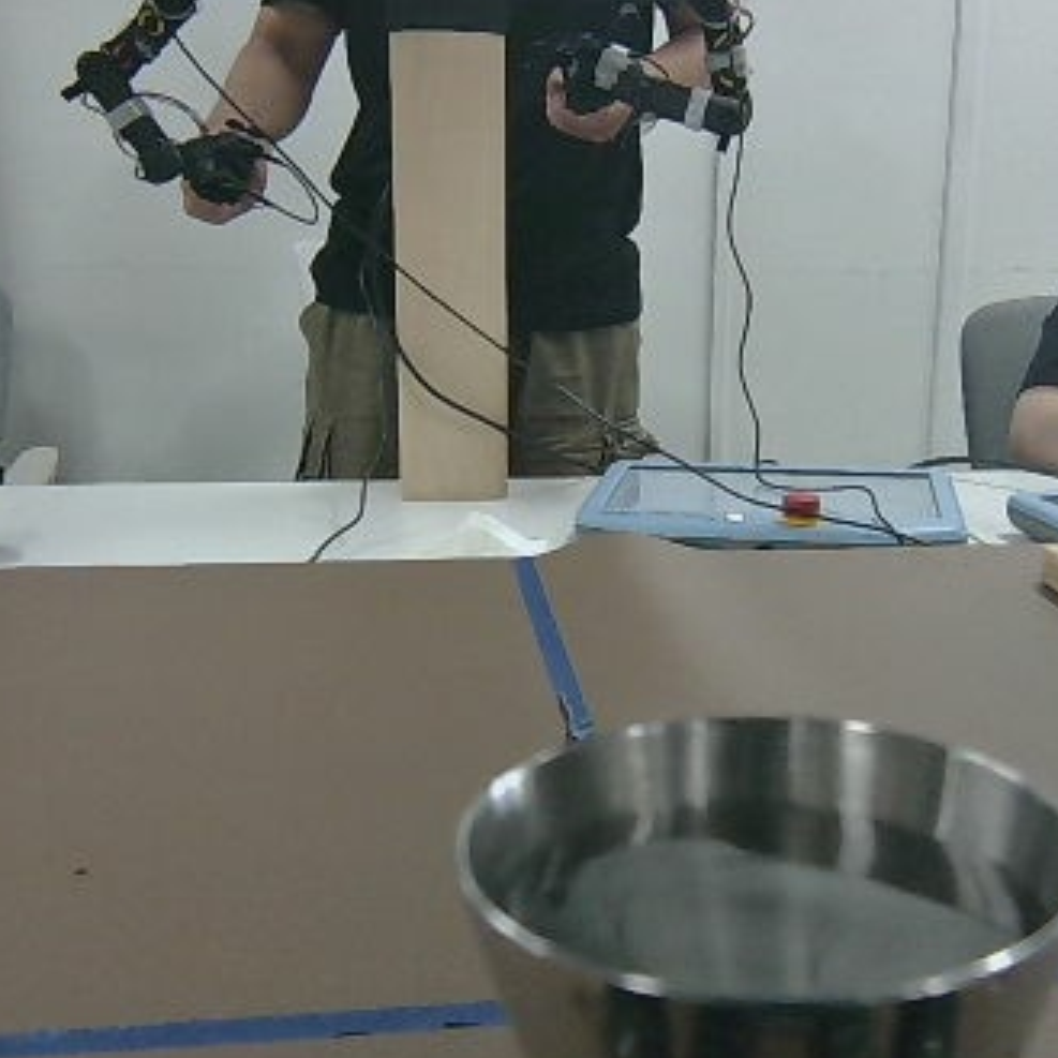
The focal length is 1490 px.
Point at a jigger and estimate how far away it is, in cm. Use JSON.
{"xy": [773, 937], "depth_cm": 20.5}
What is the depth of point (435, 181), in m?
1.265
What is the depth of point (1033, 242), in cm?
272.7
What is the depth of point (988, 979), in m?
0.157
